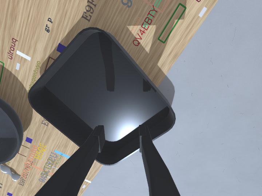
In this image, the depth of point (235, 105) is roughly 17.4 cm.
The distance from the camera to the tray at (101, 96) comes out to 17.6 cm.
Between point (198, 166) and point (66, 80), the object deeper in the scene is point (198, 166).
